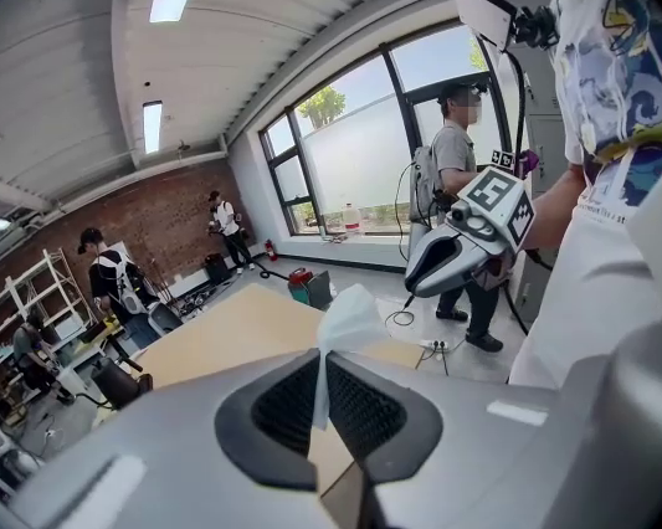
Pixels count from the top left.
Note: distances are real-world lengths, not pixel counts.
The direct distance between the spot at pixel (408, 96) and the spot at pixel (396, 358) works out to two hundred twenty-two centimetres.
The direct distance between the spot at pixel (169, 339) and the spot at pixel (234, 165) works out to three hundred ninety-four centimetres.
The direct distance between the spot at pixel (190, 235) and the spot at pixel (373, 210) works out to three hundred forty-five centimetres.
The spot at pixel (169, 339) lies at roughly seventy-three centimetres from the camera.
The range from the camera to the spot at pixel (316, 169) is two hundred sixty-six centimetres.
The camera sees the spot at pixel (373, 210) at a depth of two hundred forty centimetres.
